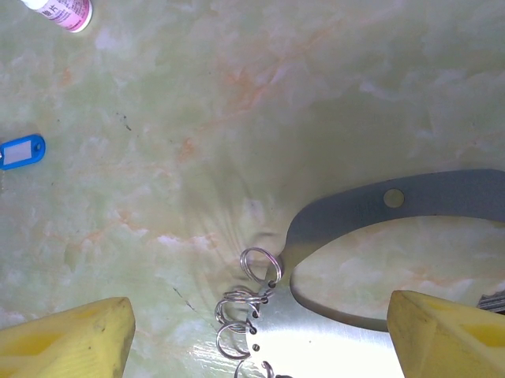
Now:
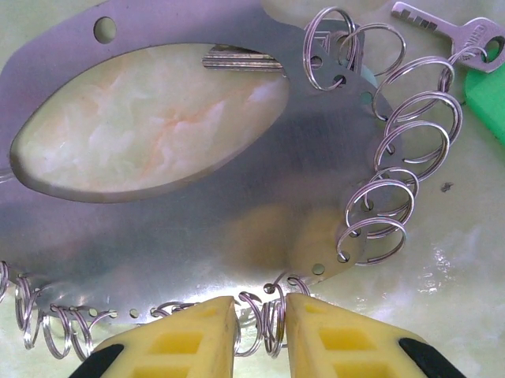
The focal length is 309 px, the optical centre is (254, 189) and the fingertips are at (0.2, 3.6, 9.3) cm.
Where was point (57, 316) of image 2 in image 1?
out of view
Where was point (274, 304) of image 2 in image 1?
out of view
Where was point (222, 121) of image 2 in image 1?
[466, 293]
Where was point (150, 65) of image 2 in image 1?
[414, 231]
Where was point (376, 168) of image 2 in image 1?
out of view
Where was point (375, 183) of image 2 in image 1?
out of view
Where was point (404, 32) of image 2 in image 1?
out of view
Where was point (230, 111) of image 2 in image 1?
[475, 288]
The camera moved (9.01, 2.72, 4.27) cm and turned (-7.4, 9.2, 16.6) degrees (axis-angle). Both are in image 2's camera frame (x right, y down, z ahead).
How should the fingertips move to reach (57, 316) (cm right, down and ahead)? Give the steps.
In image 1: out of view, so can't triangulate
Estimated depth ≈ 13.3 cm
Right of the camera ≈ -8.6 cm
Down from the camera ≈ 5.6 cm
Offset = (right, down, depth) − fingertips = (-8.6, 5.6, 13.3) − (0.2, 3.6, 9.3) = (-8.8, 2.0, 4.0) cm
Between the fingers? no
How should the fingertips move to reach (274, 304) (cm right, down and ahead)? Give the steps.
In image 1: out of view, so can't triangulate
Estimated depth ≈ 11.5 cm
Right of the camera = (x − centre x) × depth / focal length = (274 − 254) × 11.5 / 309 = 0.7 cm
Down from the camera = (y − centre y) × depth / focal length = (304 − 189) × 11.5 / 309 = 4.3 cm
Offset = (right, down, depth) − fingertips = (0.7, 4.3, 11.5) − (0.2, 3.6, 9.3) = (0.5, 0.7, 2.2) cm
Between the fingers? no
